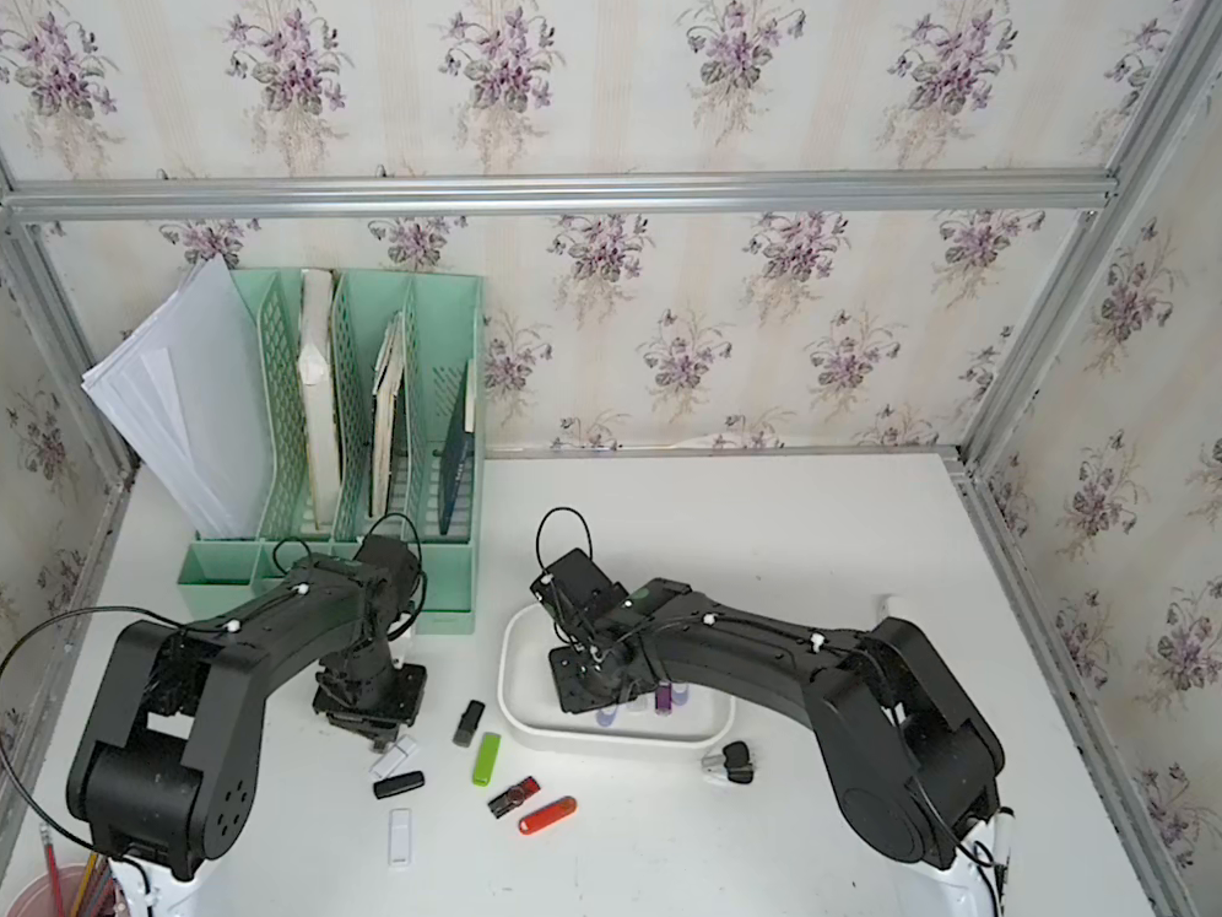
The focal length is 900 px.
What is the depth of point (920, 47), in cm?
89.1
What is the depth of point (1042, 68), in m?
0.905
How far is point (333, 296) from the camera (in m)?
1.017
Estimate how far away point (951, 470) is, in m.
1.241
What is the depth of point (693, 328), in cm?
114.0
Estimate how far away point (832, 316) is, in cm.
112.4
